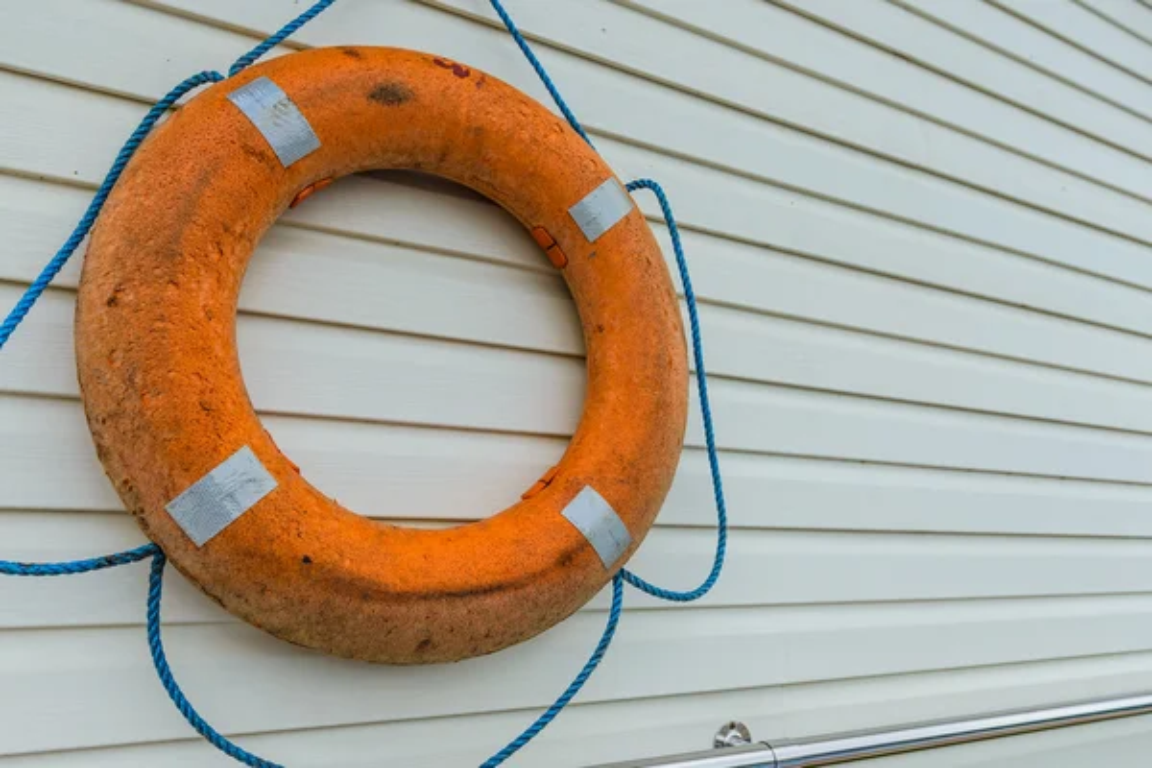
**Question:** How far from the camera would you say the orange life ring located at column 221, row 434 is? In meters, please.
**Answer:** 1.44 m from the camera.

**Question:** How wide is the gray duct tape strip located at column 221, row 496, for grasping purposes? In meters, please.
**Answer:** My estimate is 0.06 m.

**Question:** Tell me if the orange life ring located at column 221, row 434 would slide into a 0.4 m opening without touching the sides. Write 1 for yes and 0 for no.
**Answer:** 0

**Question:** Give me the range from the camera to the gray duct tape strip located at column 221, row 496. In meters, please.
**Answer:** It's 1.44 m away.

